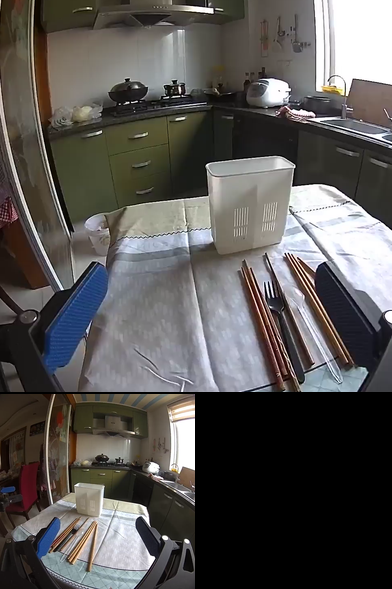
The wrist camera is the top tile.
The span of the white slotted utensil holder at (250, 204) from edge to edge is 140 millimeters.
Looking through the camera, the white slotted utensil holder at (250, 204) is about 404 millimeters away.
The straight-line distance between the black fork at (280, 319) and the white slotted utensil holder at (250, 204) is 187 millimeters.
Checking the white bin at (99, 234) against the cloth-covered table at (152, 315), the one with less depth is the cloth-covered table.
